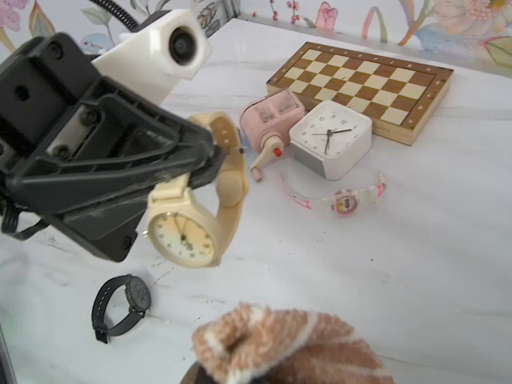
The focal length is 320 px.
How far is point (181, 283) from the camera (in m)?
0.401
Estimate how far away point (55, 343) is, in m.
0.403
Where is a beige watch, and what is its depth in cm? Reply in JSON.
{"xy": [190, 234], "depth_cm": 12.5}
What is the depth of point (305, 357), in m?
0.087
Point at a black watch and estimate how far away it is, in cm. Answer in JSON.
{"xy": [137, 290], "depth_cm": 38.3}
